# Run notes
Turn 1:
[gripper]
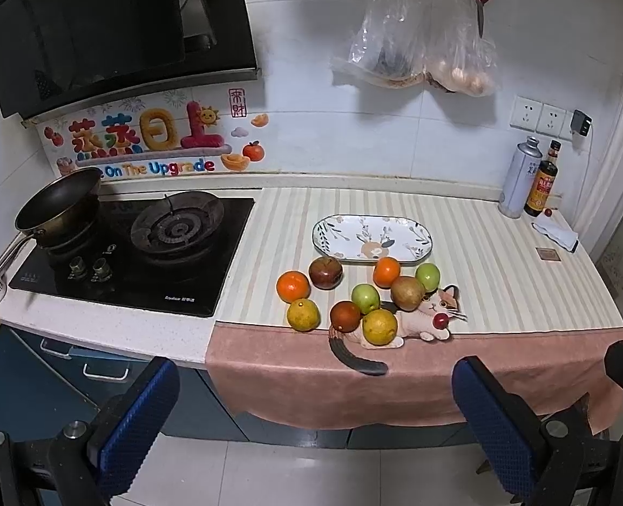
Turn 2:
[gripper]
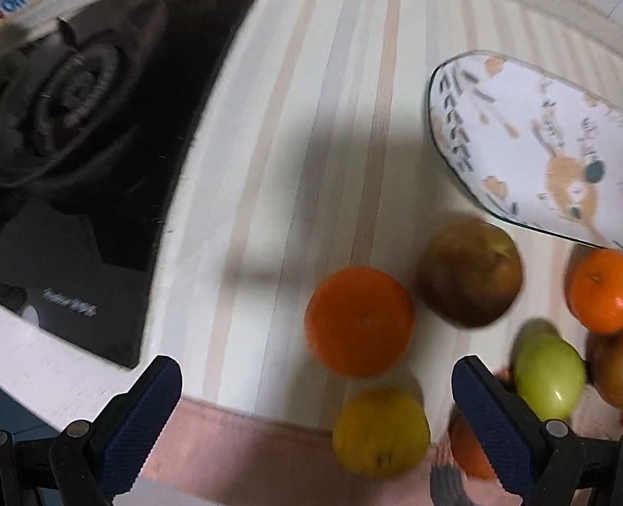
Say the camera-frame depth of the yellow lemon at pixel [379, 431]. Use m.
It's about 0.151 m away.
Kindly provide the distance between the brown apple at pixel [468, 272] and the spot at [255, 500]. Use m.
I'd say 0.217 m.
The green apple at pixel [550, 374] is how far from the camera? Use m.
Roughly 0.154 m from the viewpoint.
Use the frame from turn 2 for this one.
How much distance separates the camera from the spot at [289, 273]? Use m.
Roughly 0.223 m.
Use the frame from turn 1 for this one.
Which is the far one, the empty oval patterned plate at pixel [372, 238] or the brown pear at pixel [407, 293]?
the empty oval patterned plate
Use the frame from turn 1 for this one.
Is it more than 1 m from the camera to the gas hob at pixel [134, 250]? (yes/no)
No
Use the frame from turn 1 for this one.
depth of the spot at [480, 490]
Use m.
0.898 m.
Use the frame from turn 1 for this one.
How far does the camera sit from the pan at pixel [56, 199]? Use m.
0.806 m or so.
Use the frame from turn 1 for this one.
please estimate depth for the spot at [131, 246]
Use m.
It's about 0.771 m away.
